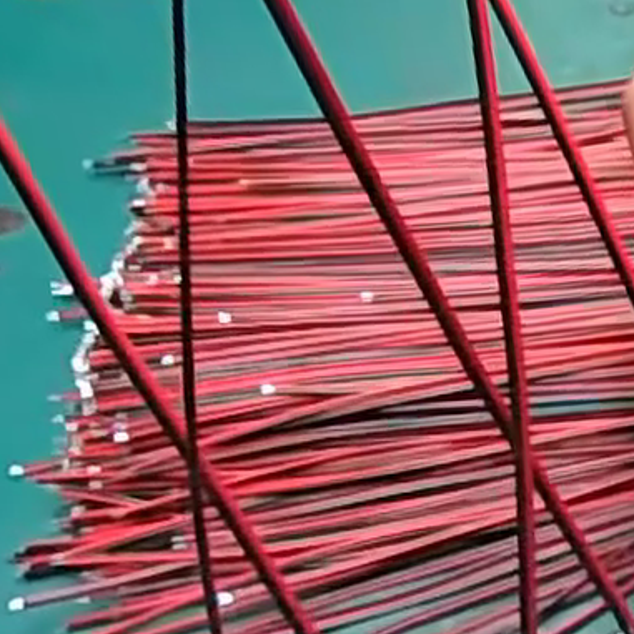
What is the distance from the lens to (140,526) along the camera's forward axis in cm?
21.8

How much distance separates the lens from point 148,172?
27.9cm

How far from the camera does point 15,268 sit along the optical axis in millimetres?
271

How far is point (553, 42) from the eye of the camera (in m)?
0.303

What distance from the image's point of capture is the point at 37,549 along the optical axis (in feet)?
0.723

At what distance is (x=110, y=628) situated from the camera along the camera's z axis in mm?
211

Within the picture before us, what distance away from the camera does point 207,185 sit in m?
0.271

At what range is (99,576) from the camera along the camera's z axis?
215 millimetres

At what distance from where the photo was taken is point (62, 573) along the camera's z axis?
21.6 centimetres
